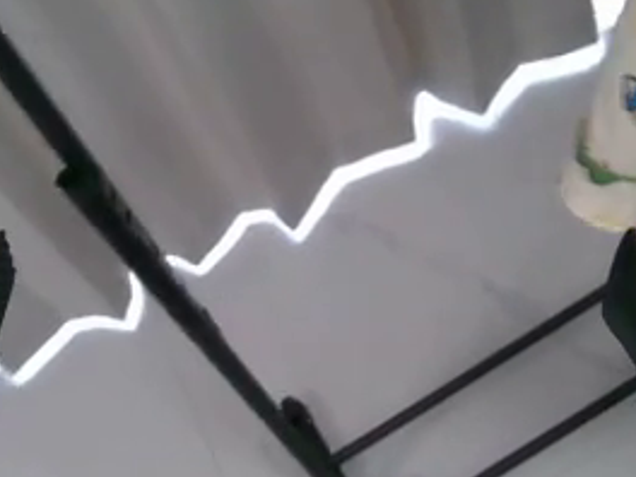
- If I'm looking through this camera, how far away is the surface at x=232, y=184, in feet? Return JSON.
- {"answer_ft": 4.4}
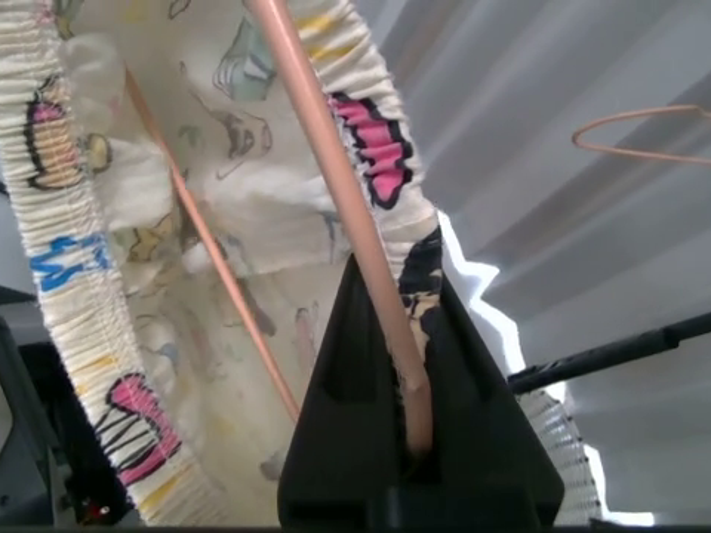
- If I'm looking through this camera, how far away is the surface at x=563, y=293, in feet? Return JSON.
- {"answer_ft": 3.8}
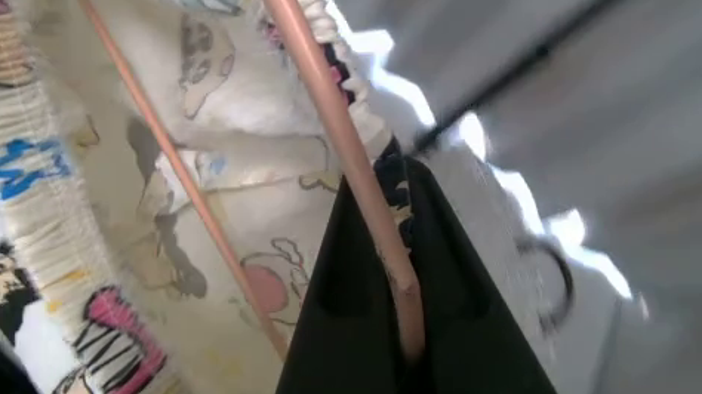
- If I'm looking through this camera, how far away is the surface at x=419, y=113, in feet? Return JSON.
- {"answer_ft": 4.3}
